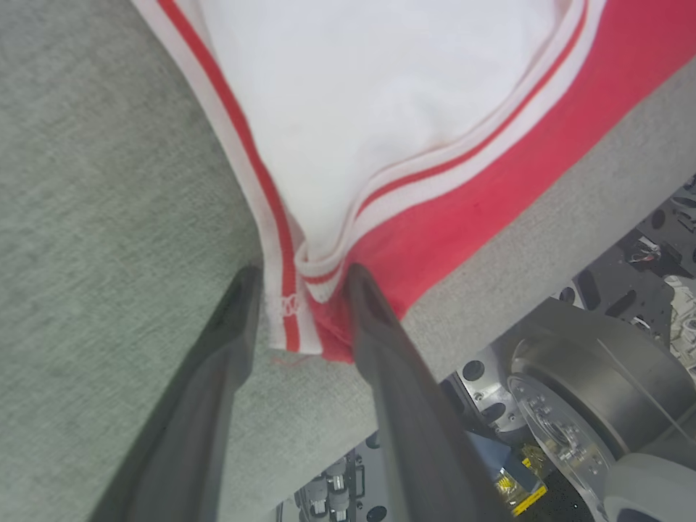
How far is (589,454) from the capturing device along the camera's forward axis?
28.9cm

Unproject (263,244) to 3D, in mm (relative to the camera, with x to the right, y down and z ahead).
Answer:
(-25, -5, 104)

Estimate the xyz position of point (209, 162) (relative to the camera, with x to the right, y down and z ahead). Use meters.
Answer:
(-0.038, -0.027, 0.094)

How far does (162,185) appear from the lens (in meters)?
0.09

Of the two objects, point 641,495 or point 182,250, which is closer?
point 182,250

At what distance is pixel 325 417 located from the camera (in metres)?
0.14

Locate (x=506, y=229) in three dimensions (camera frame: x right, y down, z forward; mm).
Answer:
(60, -12, 139)

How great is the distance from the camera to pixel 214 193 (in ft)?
0.32

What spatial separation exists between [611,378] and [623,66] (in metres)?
0.25

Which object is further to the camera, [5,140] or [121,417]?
[121,417]

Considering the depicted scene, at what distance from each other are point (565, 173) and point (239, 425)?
6.04 inches

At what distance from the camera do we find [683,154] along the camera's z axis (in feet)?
0.53

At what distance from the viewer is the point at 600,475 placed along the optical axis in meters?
0.29

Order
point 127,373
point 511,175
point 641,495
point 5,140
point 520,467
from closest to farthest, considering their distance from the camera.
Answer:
point 5,140 → point 127,373 → point 511,175 → point 641,495 → point 520,467

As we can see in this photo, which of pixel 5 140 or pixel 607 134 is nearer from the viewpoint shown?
pixel 5 140

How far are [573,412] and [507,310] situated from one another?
20.1cm

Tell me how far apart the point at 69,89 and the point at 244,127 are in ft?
0.14

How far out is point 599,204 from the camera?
151 millimetres

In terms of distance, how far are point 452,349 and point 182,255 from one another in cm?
11.2

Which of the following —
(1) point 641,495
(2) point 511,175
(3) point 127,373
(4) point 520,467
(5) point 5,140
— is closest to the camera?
(5) point 5,140

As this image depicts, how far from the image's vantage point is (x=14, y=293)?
3.45 inches

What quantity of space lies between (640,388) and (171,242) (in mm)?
340

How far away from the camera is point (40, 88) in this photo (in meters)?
0.08
